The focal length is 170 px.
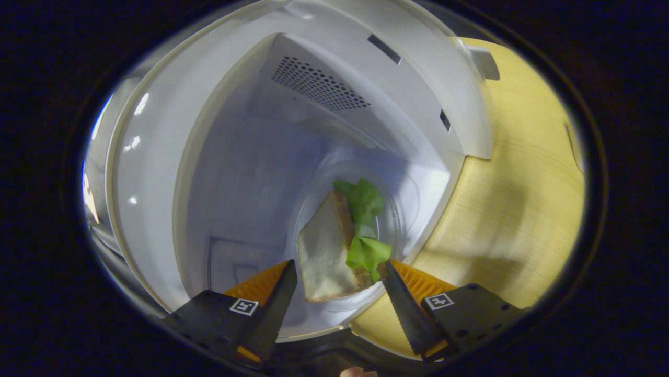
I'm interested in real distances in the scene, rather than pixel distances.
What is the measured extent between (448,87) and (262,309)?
19.8 centimetres

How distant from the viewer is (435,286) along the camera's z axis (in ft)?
0.26

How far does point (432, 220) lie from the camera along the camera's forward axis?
15.1 centimetres

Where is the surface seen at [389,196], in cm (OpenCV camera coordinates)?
(6.2, 0.6, 18.3)

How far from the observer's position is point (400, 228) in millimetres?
164

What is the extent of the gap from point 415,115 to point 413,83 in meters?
0.02

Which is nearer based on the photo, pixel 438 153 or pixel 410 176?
pixel 438 153

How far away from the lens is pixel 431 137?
3.96 inches

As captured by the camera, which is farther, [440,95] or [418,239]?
[418,239]

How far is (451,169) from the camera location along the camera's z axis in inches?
5.37

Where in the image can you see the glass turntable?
(402, 220)

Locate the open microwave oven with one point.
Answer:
[157, 173]

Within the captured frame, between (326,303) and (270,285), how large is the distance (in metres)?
0.12

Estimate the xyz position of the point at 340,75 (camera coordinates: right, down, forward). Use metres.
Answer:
(0.003, -0.068, 0.066)

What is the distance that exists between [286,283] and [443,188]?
174 mm

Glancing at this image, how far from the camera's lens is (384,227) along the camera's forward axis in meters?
0.17

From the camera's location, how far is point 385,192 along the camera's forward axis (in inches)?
7.36

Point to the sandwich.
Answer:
(327, 251)

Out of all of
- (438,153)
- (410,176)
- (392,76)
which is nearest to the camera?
(392,76)

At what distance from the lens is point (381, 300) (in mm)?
186
